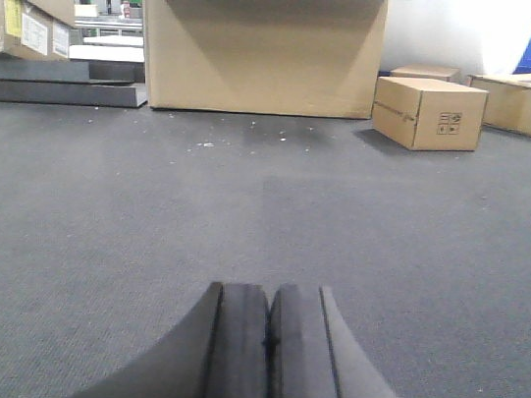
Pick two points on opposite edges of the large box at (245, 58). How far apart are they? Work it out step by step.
Physical size ≈ 44.1 cm
Opposite edges: (147, 58), (379, 58)
Apparent size = 379 - 147 = 232 px
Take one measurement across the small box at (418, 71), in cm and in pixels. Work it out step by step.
Physical size ≈ 13.2 cm
Opposite edges: (395, 69), (460, 76)
Apparent size = √((460 - 395)² + (76 - 69)²) = 65 px
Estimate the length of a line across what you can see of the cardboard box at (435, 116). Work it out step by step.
Physical size ≈ 19.0 cm
Opposite edges: (374, 105), (481, 125)
Apparent size = √((481 - 374)² + (125 - 105)²) = 109 px
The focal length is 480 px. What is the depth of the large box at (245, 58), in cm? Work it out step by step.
Depth = focal length · physical size / apparent size = 480 · 44.1 / 232 = 91.2 cm
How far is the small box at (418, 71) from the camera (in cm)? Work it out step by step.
Depth = focal length · physical size / apparent size = 480 · 13.2 / 65 = 97.5 cm
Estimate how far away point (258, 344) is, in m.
0.095
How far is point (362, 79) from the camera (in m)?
0.946
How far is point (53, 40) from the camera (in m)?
0.985
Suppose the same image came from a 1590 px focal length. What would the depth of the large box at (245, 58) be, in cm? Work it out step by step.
Depth = focal length · physical size / apparent size = 1590 · 44.1 / 232 = 302.2 cm
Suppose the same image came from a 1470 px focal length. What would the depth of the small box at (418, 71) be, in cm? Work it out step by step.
Depth = focal length · physical size / apparent size = 1470 · 13.2 / 65 = 298.5 cm
